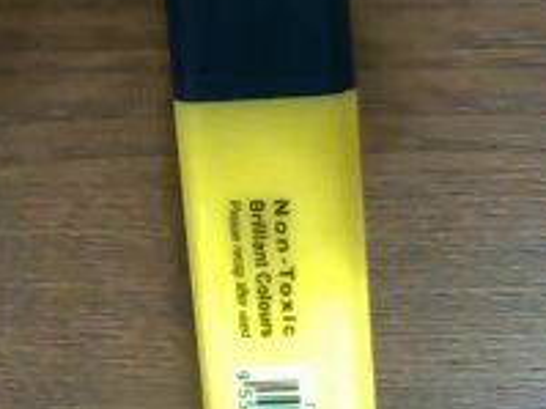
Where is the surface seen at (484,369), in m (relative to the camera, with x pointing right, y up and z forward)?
(0.034, -0.026, 0.142)

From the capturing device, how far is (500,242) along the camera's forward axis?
0.449 feet

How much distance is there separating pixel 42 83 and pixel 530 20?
7.5cm

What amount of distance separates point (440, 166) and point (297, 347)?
0.115ft

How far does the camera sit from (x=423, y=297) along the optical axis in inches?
5.52

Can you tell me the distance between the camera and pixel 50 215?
0.14 metres

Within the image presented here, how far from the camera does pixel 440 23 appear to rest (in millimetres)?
130

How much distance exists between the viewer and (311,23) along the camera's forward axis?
114mm

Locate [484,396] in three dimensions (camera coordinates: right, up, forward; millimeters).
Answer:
(34, -31, 143)

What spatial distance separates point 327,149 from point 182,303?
41 mm

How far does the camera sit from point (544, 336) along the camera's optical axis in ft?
0.46

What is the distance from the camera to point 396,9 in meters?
0.13

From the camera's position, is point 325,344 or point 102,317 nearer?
point 325,344

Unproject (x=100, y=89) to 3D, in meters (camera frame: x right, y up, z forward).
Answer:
(-0.026, 0.018, 0.137)

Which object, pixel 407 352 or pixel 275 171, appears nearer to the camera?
pixel 275 171

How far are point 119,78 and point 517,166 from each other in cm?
6.2

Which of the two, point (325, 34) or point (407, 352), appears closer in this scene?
point (325, 34)

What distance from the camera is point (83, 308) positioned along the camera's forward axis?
0.480 ft

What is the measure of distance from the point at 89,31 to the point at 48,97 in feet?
0.04

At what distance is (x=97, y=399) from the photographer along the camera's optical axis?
150 mm

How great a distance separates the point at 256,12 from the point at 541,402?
0.08m
